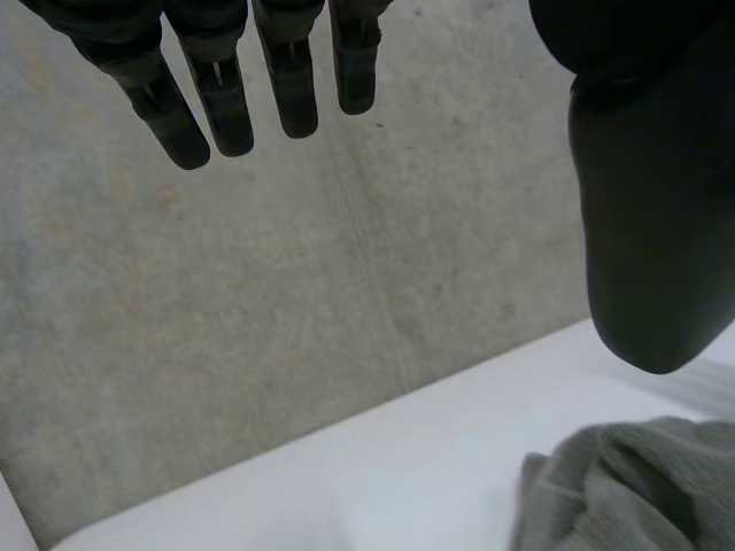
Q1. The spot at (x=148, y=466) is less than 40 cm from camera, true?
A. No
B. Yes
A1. A. No

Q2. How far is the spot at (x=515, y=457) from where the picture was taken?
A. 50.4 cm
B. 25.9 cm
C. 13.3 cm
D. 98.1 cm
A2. A. 50.4 cm

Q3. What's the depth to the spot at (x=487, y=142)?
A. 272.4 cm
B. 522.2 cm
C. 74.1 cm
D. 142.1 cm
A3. C. 74.1 cm

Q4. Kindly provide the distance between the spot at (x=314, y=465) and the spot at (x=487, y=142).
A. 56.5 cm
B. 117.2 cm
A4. A. 56.5 cm

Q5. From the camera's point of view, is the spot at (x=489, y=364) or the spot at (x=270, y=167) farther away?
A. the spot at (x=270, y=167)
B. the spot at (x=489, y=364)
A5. B. the spot at (x=489, y=364)

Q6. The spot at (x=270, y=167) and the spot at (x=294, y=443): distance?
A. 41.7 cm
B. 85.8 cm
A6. A. 41.7 cm

